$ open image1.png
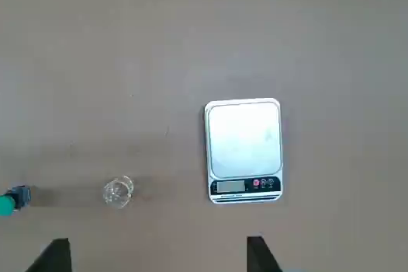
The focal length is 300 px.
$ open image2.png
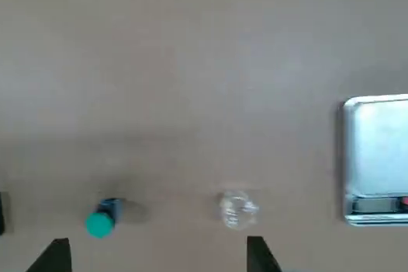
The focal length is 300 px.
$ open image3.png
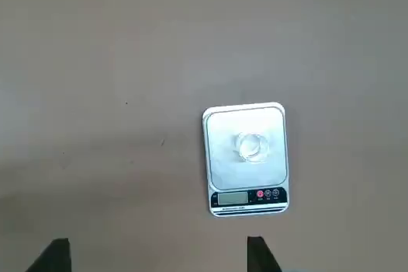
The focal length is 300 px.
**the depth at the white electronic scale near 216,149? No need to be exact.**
The white electronic scale near 216,149 sits about 532 mm away.

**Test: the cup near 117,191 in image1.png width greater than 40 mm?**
yep

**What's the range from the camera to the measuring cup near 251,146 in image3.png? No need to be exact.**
Looks like 527 mm.

